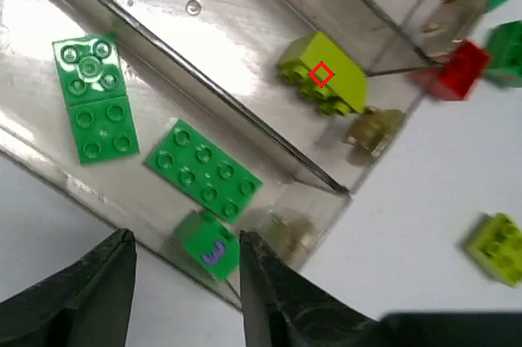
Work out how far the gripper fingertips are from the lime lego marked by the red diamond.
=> Around 14.5 centimeters
